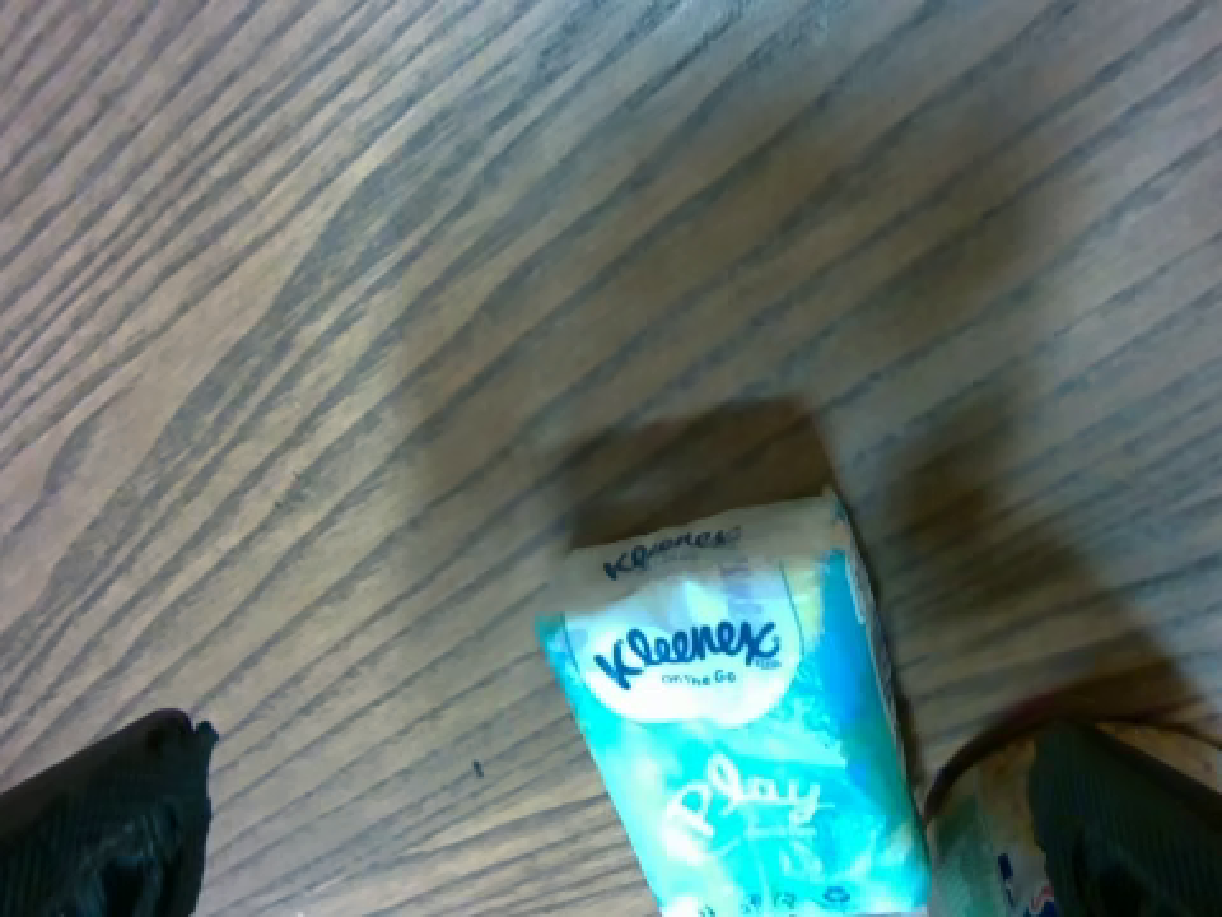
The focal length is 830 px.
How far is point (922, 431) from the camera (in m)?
0.14
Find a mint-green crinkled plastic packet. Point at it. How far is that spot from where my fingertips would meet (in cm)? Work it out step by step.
Where the fingertips would meet: pixel (637, 758), depth ≈ 9.5 cm
Mint-green crinkled plastic packet: pixel (711, 627), depth ≈ 12.8 cm
Ahead = object depth − fingertip depth = 12.8 − 9.5 = 3.3 cm
Right of the fingertips ≈ 1.1 cm
Down from the fingertips ≈ -0.8 cm
Distance = √(ahead² + right² + down²) = √(3.3² + 1.1² + (-0.8)²) = 3.6 cm
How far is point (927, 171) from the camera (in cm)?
12.4
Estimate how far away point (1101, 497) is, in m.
0.14
